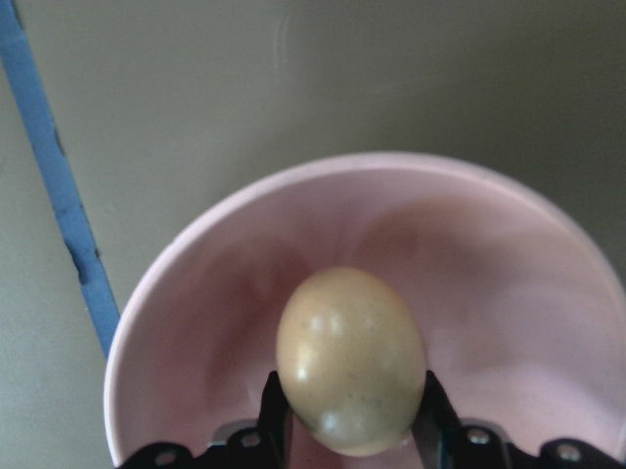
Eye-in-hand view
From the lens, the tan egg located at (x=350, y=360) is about 4.8 in away.
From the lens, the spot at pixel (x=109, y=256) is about 6.2 in away.
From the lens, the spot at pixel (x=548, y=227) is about 4.5 in away.
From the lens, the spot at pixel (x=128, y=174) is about 5.9 in away.
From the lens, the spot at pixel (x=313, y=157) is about 5.9 in away.
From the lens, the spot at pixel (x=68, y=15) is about 5.4 in away.
